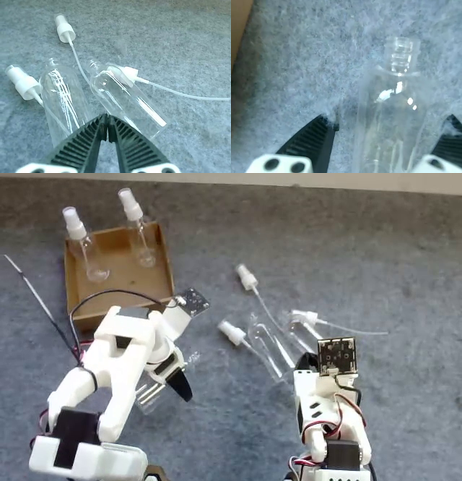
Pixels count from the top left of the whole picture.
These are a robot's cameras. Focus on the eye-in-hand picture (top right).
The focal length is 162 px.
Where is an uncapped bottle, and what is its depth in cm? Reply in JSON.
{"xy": [397, 90], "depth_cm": 11.4}
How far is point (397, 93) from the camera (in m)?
0.115
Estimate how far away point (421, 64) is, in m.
0.111
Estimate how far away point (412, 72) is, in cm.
11.2
